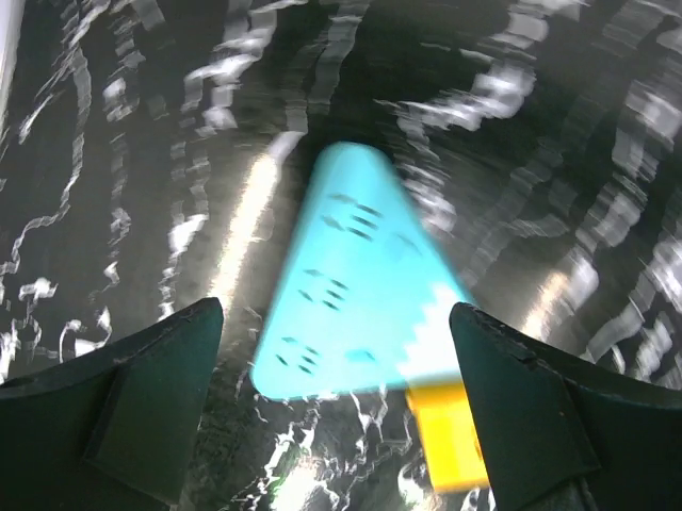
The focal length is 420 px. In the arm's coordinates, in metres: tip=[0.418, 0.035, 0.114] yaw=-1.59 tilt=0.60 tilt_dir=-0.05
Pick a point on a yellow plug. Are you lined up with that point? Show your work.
Yellow plug: at (439, 407)
Spot straight below the gripper: (336, 263)
Offset right in the image ≈ 0.053 m
Offset up in the image ≈ -0.069 m
Image right, in the arm's axes = (cos(yaw), sin(yaw)) = (cos(-1.59), sin(-1.59)) = (-0.019, -1.000)
Image up, in the arm's axes = (-sin(yaw), cos(yaw)) = (1.000, -0.019)
Move = offset right × image right + offset up × image up = 0.053 × (-0.019, -1.000) + (-0.069) × (1.000, -0.019) = (-0.070, -0.052) m
New position = tip + move = (0.418, 0.035) + (-0.070, -0.052) = (0.348, -0.017) m
Distance to move = √((-0.070)² + (-0.052)²) = 0.087 m
Lined up (within 0.02 m)? 0.087 ≥ 0.02, so no
